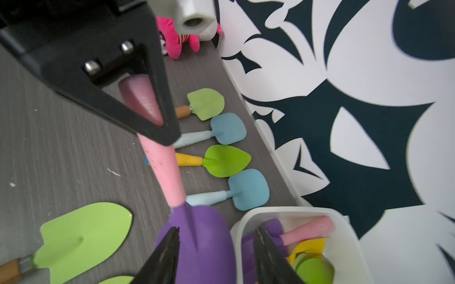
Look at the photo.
If the pink handle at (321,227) were knocked straight sideways toward the farther of the photo's left and right edges, which edge would it head for, left or right?
=> Left
Should a person facing the camera turn right to look at the pink handle?
=> No
Using a camera frame where z increases straight out from the lens, is the z value of the purple shovel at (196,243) smaller than that of the pink handle?
=> Yes
If the gripper always grabs whichever remaining object is closest to the camera, would it grab the purple shovel earlier than the pink handle?
=> Yes
